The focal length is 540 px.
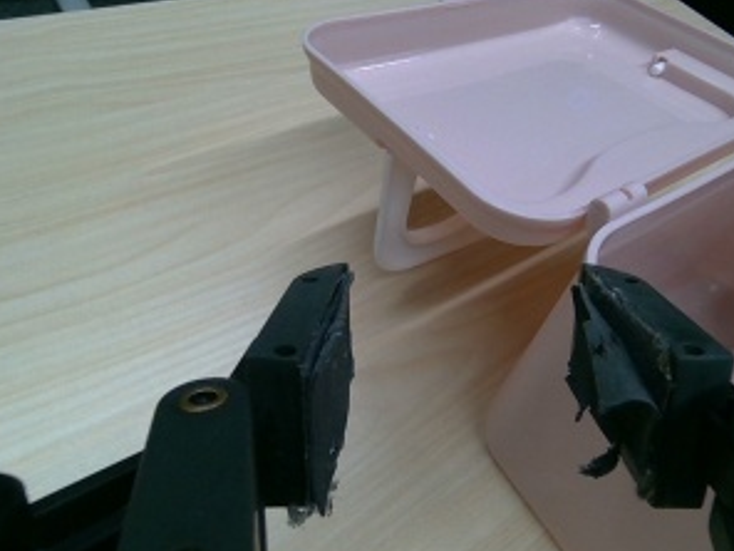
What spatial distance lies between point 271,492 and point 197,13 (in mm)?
435

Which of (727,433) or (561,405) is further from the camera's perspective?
(561,405)

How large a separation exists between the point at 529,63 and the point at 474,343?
15.8 cm

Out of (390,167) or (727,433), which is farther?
(390,167)

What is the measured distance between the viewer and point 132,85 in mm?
367

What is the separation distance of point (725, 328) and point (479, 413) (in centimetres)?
16.9

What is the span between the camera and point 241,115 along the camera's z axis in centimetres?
36.2

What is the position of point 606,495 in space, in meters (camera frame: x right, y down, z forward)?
(0.083, 0.076, 0.178)

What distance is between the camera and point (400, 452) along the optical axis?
23.9cm

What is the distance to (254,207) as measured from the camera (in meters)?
0.316

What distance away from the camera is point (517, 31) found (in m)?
0.307

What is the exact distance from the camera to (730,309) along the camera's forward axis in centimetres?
30.9

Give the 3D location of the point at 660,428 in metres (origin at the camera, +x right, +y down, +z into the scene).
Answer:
(0.041, 0.021, 0.071)

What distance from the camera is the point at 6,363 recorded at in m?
0.246

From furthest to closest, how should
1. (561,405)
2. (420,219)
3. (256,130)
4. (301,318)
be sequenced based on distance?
(256,130), (420,219), (561,405), (301,318)

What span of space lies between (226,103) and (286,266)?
0.142m

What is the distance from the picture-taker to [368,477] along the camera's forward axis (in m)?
0.231

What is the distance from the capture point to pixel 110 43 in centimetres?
39.0

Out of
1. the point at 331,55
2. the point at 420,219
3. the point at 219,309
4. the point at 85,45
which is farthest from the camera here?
the point at 85,45

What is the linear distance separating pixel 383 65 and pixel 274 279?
12.1 cm

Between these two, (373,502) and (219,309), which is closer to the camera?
(373,502)

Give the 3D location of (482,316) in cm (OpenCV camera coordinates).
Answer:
(6.3, 2.2, 28.8)

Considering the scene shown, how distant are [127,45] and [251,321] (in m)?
0.245
